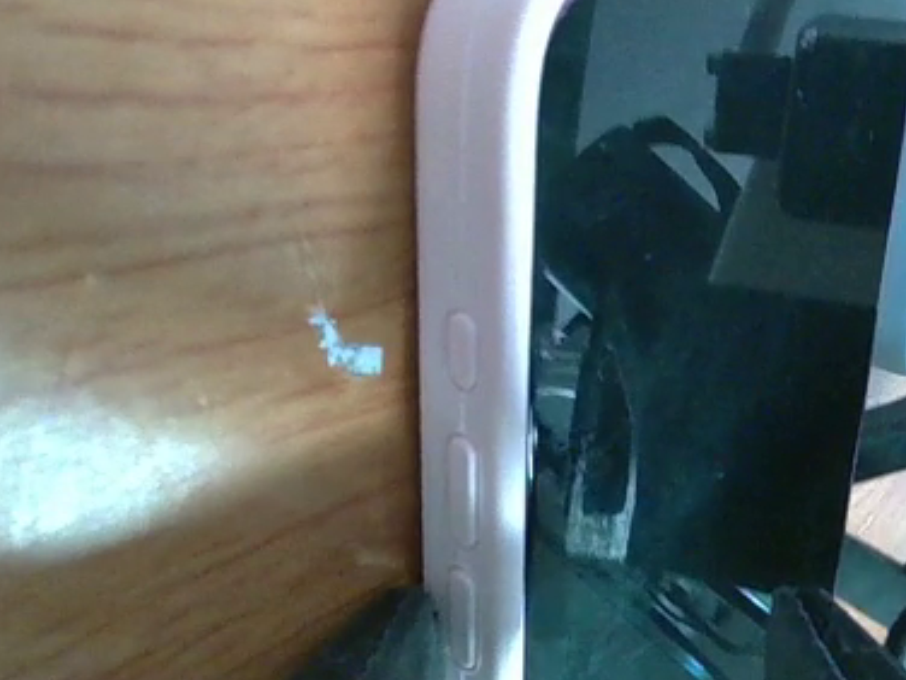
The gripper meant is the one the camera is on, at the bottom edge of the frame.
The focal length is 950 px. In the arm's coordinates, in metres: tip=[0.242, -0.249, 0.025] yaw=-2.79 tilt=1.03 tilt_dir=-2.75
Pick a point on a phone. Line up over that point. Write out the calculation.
Phone: pixel (659, 107)
Going straight down, the gripper lands at: (568, 632)
Offset right in the picture ≈ 0.013 m
Offset up in the picture ≈ 0.052 m
Picture right, in the arm's axes = (cos(yaw), sin(yaw)) = (cos(-2.79), sin(-2.79)) = (-0.939, -0.344)
Picture up, in the arm's axes = (-sin(yaw), cos(yaw)) = (0.344, -0.939)
Move = offset right · picture right + offset up · picture up = 0.013 · (-0.939, -0.344) + 0.052 · (0.344, -0.939) = (0.006, -0.053) m
Goal = tip + move = (0.242, -0.249) + (0.006, -0.053) = (0.248, -0.302) m
Length of the move = √(0.006² + (-0.053)²) = 0.053 m
Already lined up (within 0.02 m)? 0.053 ≥ 0.02, so no
